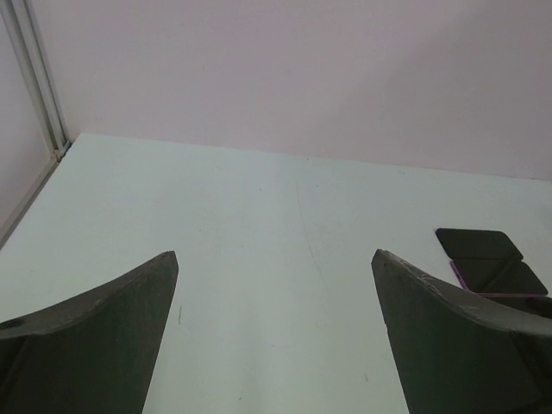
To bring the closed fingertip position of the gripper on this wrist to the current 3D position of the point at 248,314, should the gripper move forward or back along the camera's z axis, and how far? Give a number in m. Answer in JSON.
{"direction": "forward", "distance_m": 0.290}

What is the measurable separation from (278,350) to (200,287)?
13.3 cm

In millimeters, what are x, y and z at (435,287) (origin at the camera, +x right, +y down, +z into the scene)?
(45, 22, 96)

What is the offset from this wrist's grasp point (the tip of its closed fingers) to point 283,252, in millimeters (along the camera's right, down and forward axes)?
(9, 48, 374)

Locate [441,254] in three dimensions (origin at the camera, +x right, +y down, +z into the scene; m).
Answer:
(0.277, 0.075, 0.572)

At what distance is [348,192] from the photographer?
654mm

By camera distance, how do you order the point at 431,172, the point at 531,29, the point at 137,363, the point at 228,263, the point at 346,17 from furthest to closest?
the point at 431,172 → the point at 531,29 → the point at 346,17 → the point at 228,263 → the point at 137,363

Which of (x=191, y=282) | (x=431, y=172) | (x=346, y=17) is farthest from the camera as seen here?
(x=431, y=172)

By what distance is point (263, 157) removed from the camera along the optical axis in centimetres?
69.9

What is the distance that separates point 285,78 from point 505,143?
1.740ft

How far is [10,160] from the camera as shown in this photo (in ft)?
1.698

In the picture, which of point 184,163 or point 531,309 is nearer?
point 531,309

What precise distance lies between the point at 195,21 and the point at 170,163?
24.8cm

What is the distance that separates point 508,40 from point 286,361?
2.161ft

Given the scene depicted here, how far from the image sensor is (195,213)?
55.4cm

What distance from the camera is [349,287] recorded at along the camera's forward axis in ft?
1.623

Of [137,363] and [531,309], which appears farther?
[531,309]

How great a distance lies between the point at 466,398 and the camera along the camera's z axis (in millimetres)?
76

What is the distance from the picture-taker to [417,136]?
72.5 cm

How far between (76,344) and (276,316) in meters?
0.388

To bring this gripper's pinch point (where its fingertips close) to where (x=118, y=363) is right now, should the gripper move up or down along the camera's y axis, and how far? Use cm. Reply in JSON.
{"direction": "down", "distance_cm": 2.5}

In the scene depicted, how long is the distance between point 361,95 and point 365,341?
0.450 meters

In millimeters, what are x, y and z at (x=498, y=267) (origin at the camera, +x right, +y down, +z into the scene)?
(366, 97, 558)

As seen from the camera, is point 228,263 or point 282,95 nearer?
point 228,263

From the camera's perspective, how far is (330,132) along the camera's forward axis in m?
0.703

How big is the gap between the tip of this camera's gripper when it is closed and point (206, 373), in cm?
29.5

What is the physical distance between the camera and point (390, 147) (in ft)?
2.429
